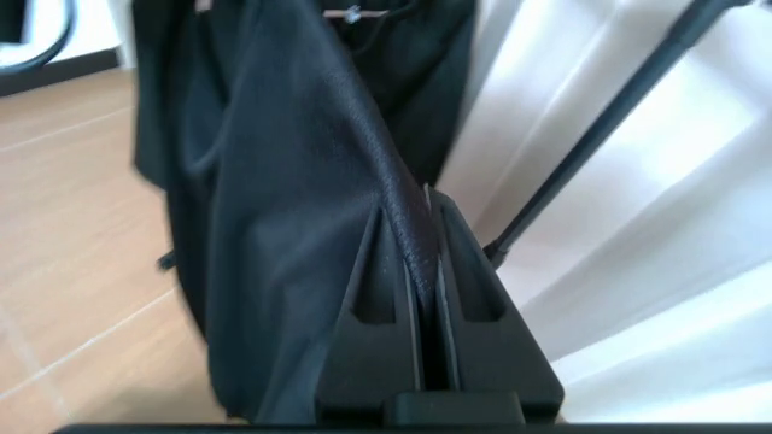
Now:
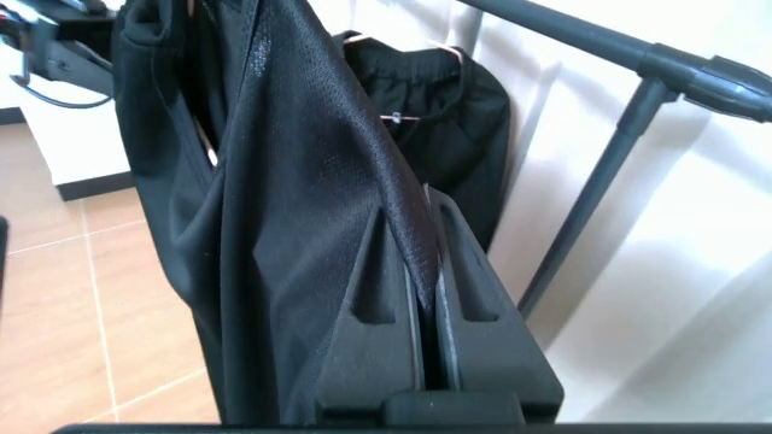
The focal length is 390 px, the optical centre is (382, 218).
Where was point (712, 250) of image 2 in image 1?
[671, 150]
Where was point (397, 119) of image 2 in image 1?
[356, 17]
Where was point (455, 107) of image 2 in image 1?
[423, 1]
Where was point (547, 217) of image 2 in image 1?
[510, 122]
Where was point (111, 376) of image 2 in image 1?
[22, 343]
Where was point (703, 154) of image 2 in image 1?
[690, 56]
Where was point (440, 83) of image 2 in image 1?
out of view
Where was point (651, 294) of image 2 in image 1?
[608, 193]
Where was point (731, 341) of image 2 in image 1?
[675, 230]
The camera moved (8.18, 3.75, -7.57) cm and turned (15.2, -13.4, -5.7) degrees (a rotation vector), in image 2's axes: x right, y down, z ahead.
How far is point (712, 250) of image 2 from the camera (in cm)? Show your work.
In image 1: (671, 150)
Lens distortion: small
With the camera's turn undone = (671, 150) rotated by (-15.2, 13.4, 5.7) degrees = (846, 292)
Parallax in x = 846 - 712 = 134 px
Pixels from centre = 846 - 382 = 464 px
Depth = (focal length · move right - pixels from centre · move ahead) / parallax = (390 · 8.18 - 464 · (-7.57)) / 134 = (3190.2 - (-3512.48)) / 134 = 6702.68 / 134 = 50.0 cm
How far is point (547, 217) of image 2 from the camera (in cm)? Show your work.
In image 1: (510, 122)
Lens distortion: small
With the camera's turn undone = (510, 122) rotated by (-15.2, 13.4, 5.7) degrees = (621, 242)
Parallax in x = 621 - 547 = 74 px
Pixels from centre = 621 - 382 = 239 px
Depth = (focal length · move right - pixels from centre · move ahead) / parallax = (390 · 8.18 - 239 · (-7.57)) / 74 = (3190.2 - (-1809.23)) / 74 = 4999.43 / 74 = 67.6 cm
